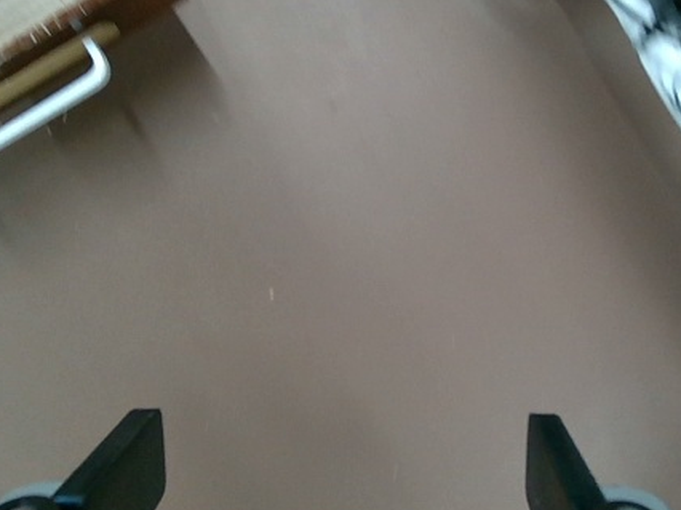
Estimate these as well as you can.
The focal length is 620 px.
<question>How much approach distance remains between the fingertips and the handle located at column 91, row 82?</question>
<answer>approx. 32.7 centimeters</answer>
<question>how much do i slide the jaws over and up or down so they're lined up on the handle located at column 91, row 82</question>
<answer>left by 21.7 centimeters, then up by 11.7 centimeters</answer>
